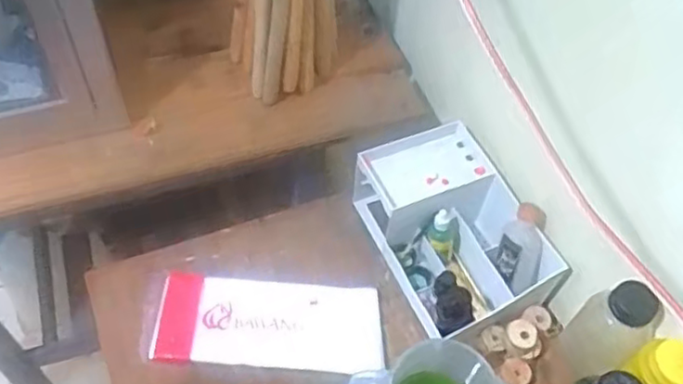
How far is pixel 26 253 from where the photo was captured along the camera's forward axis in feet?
4.598

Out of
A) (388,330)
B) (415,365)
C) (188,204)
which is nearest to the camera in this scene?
(415,365)

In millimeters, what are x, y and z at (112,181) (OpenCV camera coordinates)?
(-270, -13, 791)

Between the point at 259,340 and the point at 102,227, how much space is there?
0.567 m

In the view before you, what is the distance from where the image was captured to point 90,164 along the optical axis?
80.1cm

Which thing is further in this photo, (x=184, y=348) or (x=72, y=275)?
(x=72, y=275)

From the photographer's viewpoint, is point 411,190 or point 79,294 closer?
point 411,190

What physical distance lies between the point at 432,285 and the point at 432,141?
180 millimetres

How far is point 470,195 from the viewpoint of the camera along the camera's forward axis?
797 mm

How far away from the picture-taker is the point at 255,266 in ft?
2.742

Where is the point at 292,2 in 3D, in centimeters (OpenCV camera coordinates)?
(-5.5, -21.4, 75.7)

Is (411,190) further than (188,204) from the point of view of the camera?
No

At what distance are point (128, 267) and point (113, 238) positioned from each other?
427 millimetres

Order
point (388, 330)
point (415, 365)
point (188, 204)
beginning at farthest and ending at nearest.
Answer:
point (188, 204) > point (388, 330) > point (415, 365)

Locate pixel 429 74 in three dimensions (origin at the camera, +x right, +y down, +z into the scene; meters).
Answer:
(0.126, -0.168, 0.961)

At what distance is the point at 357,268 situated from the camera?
85.6 cm

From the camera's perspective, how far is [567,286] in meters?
0.779

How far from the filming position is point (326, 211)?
0.870 meters

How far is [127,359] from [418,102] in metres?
0.469

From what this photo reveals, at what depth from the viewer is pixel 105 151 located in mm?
803

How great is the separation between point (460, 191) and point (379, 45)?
0.272 metres

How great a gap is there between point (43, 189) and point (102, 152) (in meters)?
0.079

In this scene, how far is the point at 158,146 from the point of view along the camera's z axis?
2.665ft
